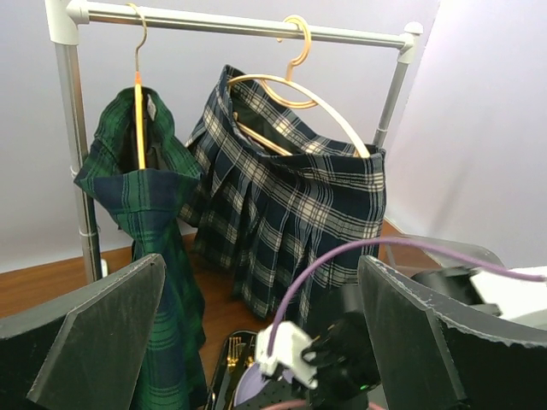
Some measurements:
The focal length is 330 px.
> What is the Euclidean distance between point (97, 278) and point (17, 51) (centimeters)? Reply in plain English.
The direct distance between point (97, 278) and point (17, 51) works out to 39.4 centimeters.
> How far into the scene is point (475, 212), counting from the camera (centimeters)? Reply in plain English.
The depth of point (475, 212) is 89.5 centimeters.
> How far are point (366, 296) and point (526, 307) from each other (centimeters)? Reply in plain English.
The distance from point (366, 296) to point (526, 307) is 25.0 centimeters.
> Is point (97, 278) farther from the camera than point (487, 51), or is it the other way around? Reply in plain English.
Between point (97, 278) and point (487, 51), the greater distance from the camera belongs to point (487, 51).
